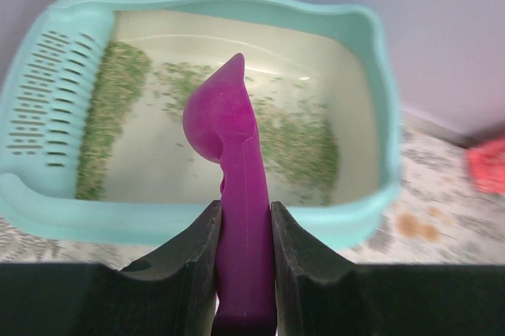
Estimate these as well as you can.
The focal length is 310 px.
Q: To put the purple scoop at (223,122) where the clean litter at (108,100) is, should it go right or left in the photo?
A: Left
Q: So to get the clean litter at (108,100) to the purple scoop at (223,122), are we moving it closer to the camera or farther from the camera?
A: Closer
